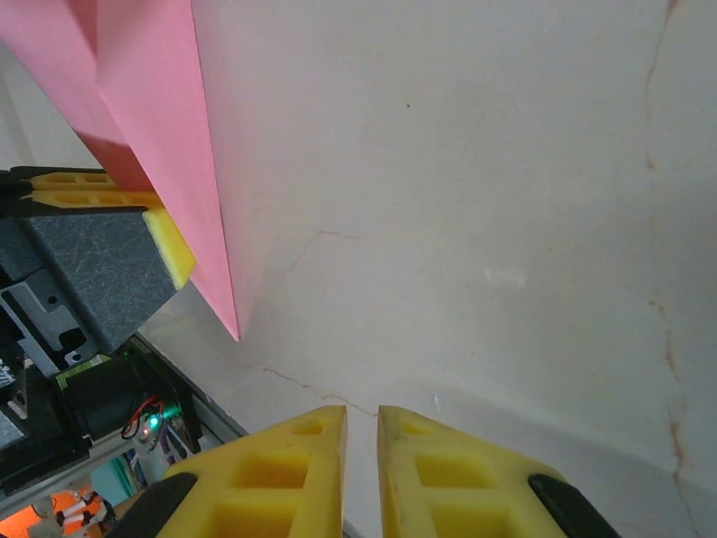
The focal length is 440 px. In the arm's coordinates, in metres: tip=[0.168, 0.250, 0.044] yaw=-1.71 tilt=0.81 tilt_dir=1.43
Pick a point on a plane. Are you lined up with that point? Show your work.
Plane: pixel (147, 101)
Spot straight below the gripper: (459, 355)
Offset right in the picture ≈ -0.118 m
Offset up in the picture ≈ 0.056 m
Picture right, in the arm's axes = (cos(yaw), sin(yaw)) = (cos(-1.71), sin(-1.71)) = (-0.139, -0.990)
Picture up, in the arm's axes = (-sin(yaw), cos(yaw)) = (0.990, -0.139)
Move = offset right × picture right + offset up × picture up = -0.118 × (-0.139, -0.990) + 0.056 × (0.990, -0.139) = (0.072, 0.109) m
Target = tip + move = (0.168, 0.250) + (0.072, 0.109) = (0.240, 0.359) m
Distance to move = √(0.072² + 0.109²) = 0.131 m
Lined up (within 0.02 m)? 0.131 ≥ 0.02, so no
